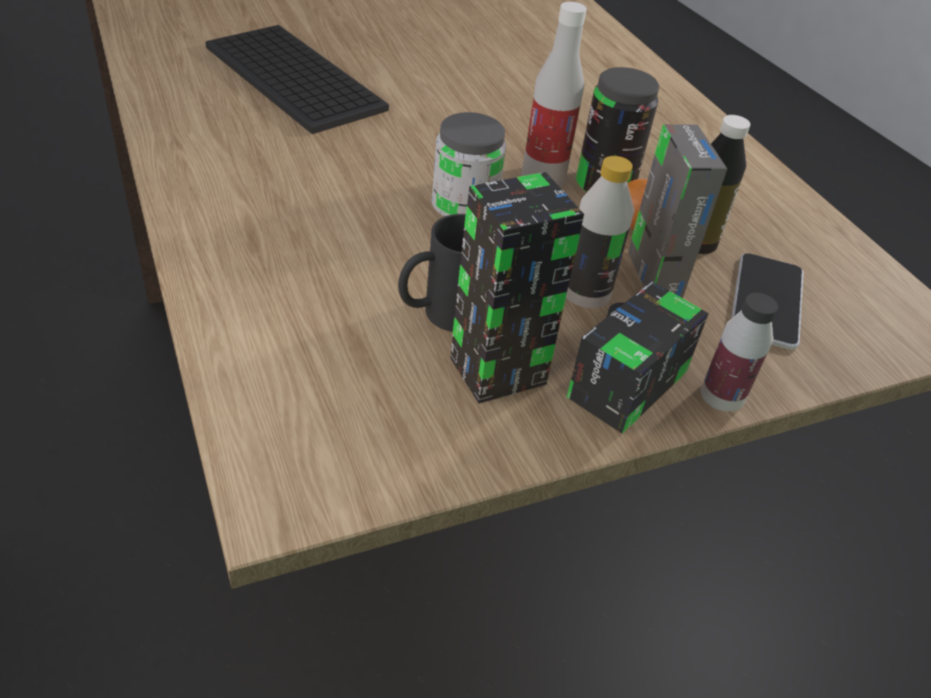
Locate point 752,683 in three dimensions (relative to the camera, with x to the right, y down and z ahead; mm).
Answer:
(554, 647, 1688)

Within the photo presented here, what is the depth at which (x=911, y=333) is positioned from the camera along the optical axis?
39.42 inches

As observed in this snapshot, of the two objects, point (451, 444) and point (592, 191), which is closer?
point (451, 444)

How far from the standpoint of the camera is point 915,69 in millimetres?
3196

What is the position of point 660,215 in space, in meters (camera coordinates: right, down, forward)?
(0.215, -0.147, 0.962)

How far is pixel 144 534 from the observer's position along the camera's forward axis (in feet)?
5.921

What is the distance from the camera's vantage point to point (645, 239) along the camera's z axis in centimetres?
100.9

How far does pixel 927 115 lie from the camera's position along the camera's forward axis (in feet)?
10.495

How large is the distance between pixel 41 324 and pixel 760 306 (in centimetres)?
195.4

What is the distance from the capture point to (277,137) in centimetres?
118.4

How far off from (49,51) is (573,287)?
3.029 metres

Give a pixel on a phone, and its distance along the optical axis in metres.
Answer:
(776, 286), 1.030 metres

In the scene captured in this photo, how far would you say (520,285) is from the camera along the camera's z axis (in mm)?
769

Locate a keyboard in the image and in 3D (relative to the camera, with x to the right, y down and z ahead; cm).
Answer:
(297, 78), at (-24.6, -39.6, 127.8)

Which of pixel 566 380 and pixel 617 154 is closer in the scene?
pixel 566 380

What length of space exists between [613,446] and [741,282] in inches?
12.47

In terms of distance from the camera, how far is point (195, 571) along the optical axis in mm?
1753

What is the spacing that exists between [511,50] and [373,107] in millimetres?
332

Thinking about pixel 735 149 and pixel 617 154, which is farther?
pixel 617 154
